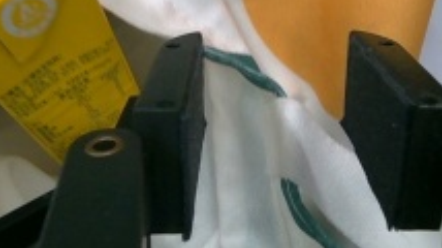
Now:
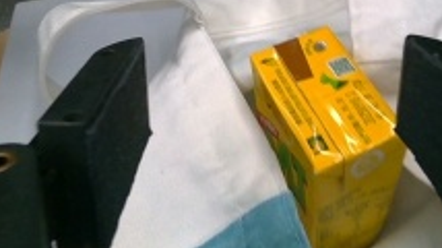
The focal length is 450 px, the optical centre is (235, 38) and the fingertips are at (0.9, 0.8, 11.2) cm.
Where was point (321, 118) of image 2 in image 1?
out of view
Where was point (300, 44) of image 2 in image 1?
out of view
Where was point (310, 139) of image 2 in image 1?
out of view
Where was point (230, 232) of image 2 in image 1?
out of view
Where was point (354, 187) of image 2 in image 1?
[34, 53]
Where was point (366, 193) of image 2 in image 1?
[73, 61]
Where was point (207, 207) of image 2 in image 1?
out of view
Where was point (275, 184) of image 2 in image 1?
out of view
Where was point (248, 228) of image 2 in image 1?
out of view
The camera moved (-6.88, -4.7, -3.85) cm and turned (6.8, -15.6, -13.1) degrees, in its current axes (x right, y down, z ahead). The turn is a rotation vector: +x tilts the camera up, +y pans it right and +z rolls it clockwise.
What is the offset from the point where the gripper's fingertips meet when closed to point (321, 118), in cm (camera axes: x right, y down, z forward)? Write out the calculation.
Same point in image 1: out of view, so can't triangulate
Estimated depth ≈ 17.2 cm
Right of the camera = (x - centre x) × depth / focal length = (321 - 235) × 17.2 / 450 = 3.3 cm
Down from the camera = (y - centre y) × depth / focal length = (118 - 38) × 17.2 / 450 = 3.1 cm
Offset = (right, down, depth) - fingertips = (3.3, 3.1, 17.2) - (0.9, 0.8, 11.2) = (2.4, 2.3, 6.0) cm
Between the fingers? no
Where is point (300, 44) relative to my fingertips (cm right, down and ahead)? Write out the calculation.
Same point in image 1: out of view, so can't triangulate
Estimated depth ≈ 20.0 cm
Right of the camera = (x - centre x) × depth / focal length = (300 - 235) × 20.0 / 450 = 2.9 cm
Down from the camera = (y - centre y) × depth / focal length = (44 - 38) × 20.0 / 450 = 0.3 cm
Offset = (right, down, depth) - fingertips = (2.9, 0.3, 20.0) - (0.9, 0.8, 11.2) = (2.0, -0.5, 8.8) cm
Between the fingers? no
